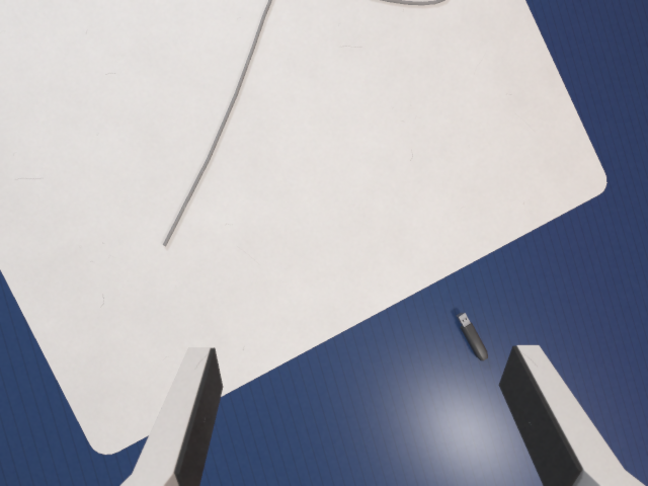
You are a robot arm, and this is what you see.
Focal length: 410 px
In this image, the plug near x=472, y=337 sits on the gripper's right.
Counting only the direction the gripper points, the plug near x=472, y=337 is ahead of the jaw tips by 21.9 centimetres.
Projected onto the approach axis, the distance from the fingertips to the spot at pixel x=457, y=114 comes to 35.6 centimetres.
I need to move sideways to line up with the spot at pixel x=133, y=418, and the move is 17.6 centimetres to the left.
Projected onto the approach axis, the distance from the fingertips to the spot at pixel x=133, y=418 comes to 15.3 centimetres.
